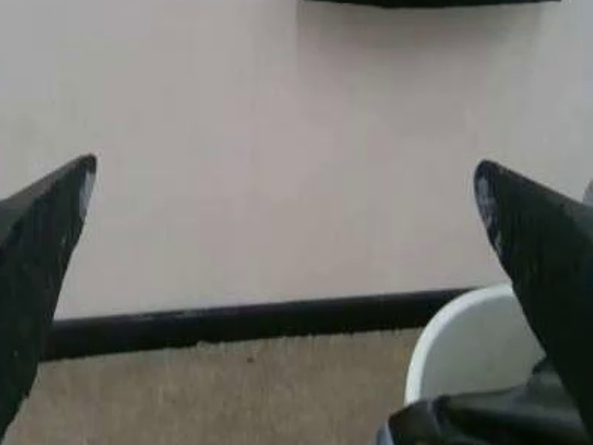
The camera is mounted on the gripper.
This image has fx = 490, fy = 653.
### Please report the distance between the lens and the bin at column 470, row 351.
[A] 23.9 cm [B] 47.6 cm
[B]

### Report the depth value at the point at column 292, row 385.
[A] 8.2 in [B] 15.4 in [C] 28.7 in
[C]

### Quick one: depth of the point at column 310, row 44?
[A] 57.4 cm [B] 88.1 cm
[A]

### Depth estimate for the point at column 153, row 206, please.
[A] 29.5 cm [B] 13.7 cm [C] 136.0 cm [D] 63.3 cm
[D]

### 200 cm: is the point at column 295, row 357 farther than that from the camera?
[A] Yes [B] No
[B]

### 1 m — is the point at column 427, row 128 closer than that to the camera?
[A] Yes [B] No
[A]

